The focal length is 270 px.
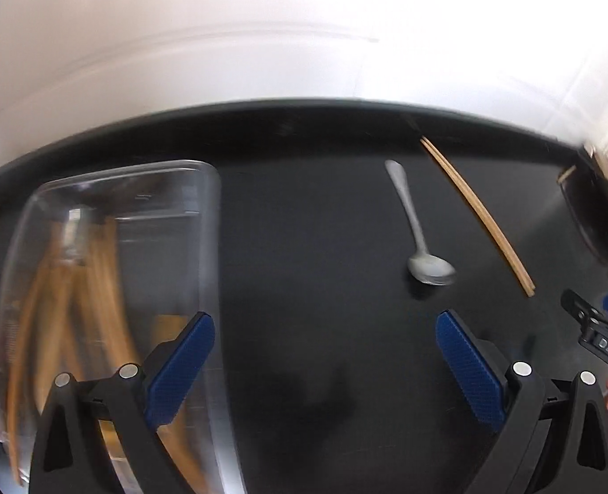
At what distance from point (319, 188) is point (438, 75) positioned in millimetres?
227

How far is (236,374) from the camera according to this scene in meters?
0.163

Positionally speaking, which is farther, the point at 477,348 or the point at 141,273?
the point at 141,273

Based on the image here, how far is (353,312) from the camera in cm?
19.1

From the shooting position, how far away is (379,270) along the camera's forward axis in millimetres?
208

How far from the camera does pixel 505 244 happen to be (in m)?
0.238

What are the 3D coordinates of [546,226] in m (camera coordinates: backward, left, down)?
(-0.265, -0.331, -0.025)

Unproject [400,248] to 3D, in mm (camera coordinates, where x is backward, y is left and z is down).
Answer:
(-220, -81, 2)

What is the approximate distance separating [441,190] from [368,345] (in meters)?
0.186

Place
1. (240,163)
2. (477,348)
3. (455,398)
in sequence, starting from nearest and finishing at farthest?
(477,348) < (455,398) < (240,163)

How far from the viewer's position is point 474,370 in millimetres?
73

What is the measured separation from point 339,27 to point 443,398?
34.7cm

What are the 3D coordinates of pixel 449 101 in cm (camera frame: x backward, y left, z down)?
(-29.9, -19.7, -20.0)

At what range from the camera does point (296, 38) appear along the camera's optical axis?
0.217 metres

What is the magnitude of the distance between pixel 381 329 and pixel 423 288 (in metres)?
0.052

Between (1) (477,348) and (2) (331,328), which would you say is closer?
(1) (477,348)

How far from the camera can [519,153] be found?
0.349 meters

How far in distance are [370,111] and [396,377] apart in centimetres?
28.6

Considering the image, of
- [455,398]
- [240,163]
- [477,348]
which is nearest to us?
[477,348]

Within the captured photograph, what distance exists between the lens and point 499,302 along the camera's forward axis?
20.6 cm

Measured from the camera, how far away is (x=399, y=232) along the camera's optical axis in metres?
0.228

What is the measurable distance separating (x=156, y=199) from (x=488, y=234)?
0.329 meters

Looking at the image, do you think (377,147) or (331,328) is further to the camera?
(377,147)
